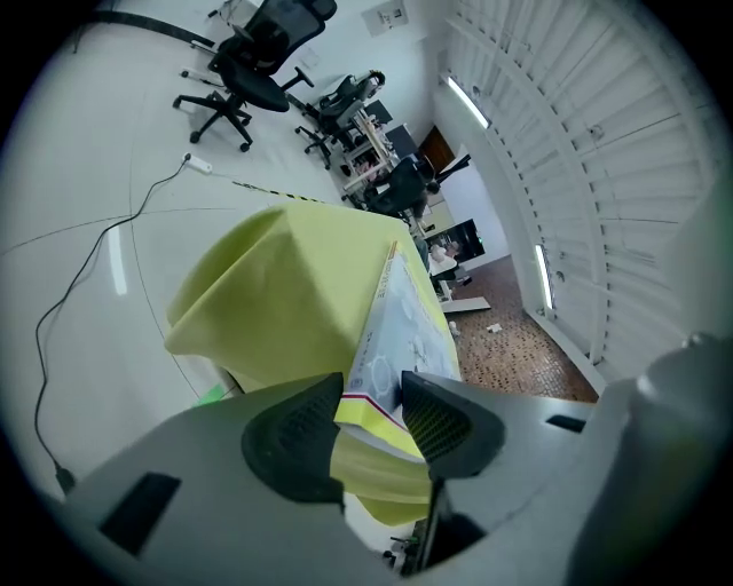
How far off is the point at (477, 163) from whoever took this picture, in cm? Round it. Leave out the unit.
305
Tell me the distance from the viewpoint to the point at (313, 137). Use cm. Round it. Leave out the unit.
182
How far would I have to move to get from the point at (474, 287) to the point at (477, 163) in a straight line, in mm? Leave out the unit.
4108
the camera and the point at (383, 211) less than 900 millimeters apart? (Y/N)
N
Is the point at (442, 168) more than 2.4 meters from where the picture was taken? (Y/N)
Y
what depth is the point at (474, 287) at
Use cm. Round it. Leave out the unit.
573
